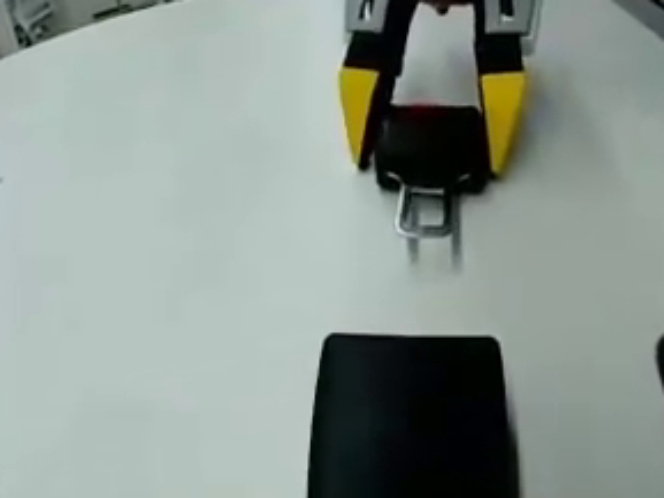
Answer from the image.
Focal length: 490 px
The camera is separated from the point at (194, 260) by 0.20 m.
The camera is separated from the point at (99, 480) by 0.13 m.
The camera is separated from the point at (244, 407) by 0.15 m.
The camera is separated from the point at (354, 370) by 0.11 m.
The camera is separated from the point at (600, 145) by 0.23 m.
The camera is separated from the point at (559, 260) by 0.18 m.
